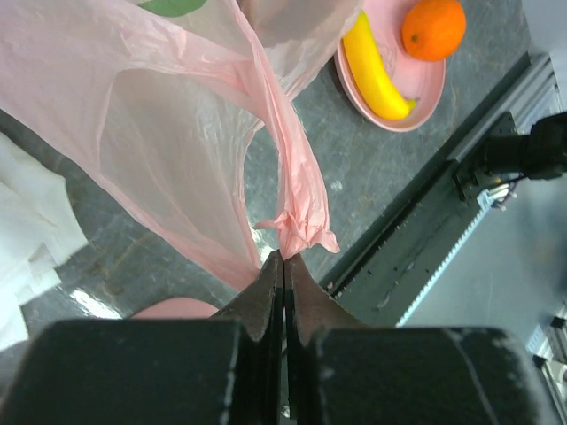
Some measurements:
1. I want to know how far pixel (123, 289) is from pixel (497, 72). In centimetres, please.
68.5cm
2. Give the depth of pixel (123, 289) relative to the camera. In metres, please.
0.315m
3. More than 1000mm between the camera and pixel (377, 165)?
no
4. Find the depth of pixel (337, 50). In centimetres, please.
39.2cm
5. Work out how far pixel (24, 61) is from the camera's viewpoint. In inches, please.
8.6in
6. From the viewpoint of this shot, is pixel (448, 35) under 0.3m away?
no
